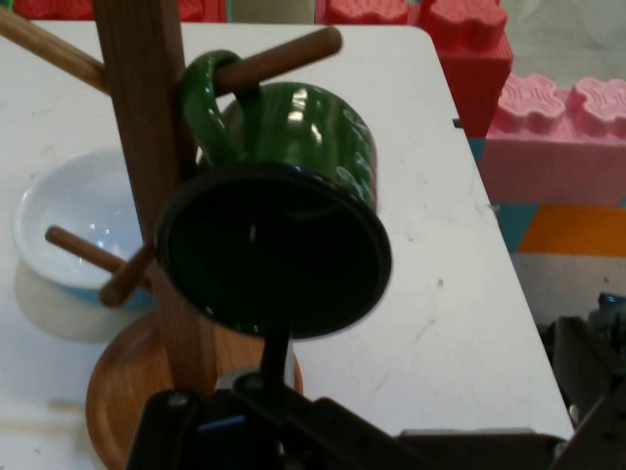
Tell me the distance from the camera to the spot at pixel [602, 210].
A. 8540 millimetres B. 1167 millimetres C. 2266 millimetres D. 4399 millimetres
B.
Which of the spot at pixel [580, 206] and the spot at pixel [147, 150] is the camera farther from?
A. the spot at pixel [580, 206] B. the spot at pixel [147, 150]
A.
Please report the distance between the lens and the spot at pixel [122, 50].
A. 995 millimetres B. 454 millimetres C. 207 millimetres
C.
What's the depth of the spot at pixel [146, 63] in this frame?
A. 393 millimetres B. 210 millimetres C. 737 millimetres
B.
